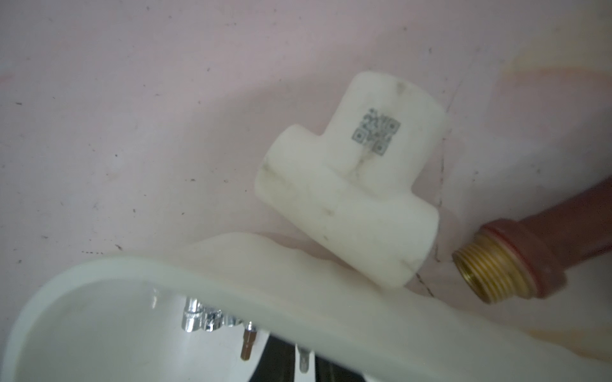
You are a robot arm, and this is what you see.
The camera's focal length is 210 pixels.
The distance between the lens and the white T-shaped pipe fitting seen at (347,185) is 6.9 centimetres.
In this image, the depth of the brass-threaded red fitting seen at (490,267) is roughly 7.6 centimetres.
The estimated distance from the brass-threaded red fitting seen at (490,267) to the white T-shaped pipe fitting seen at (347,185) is 6.0 centimetres.
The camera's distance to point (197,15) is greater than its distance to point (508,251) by 3.9 centimetres.
